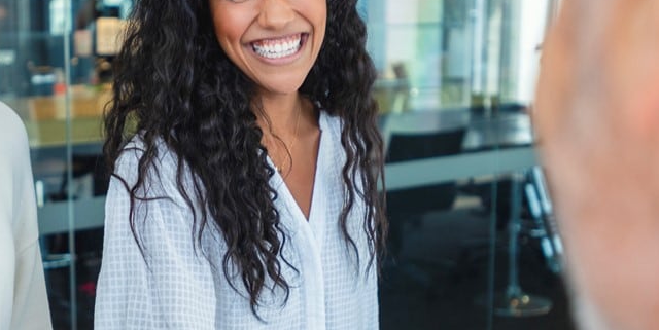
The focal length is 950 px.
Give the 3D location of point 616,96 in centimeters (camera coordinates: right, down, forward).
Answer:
(15, -4, 51)

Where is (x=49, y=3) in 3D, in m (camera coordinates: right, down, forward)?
(-1.26, -0.73, 4.19)

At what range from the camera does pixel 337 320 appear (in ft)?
5.57

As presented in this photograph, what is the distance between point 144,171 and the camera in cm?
161

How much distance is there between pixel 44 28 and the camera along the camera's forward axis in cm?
415

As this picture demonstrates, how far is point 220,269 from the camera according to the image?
5.30ft

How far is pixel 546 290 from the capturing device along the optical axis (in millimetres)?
5199

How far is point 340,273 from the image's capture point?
5.66ft

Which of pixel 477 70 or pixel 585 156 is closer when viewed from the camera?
pixel 585 156

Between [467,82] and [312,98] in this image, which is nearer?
[312,98]

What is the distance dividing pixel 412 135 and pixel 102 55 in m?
1.49

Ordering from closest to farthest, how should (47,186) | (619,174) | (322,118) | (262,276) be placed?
(619,174) < (262,276) < (322,118) < (47,186)

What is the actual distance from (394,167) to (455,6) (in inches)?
35.8

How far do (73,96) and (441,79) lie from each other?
178 cm

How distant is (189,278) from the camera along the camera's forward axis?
5.10 ft

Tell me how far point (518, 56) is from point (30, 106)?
2399 mm

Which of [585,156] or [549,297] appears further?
[549,297]

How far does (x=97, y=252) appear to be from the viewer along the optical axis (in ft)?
12.5

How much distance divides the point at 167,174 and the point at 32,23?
9.23ft

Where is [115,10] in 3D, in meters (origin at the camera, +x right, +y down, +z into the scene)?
(-0.99, -0.72, 4.34)

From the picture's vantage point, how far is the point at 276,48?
5.73 feet

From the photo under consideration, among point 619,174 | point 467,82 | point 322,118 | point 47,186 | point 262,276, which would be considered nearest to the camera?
point 619,174

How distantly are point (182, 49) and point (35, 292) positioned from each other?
0.53 metres
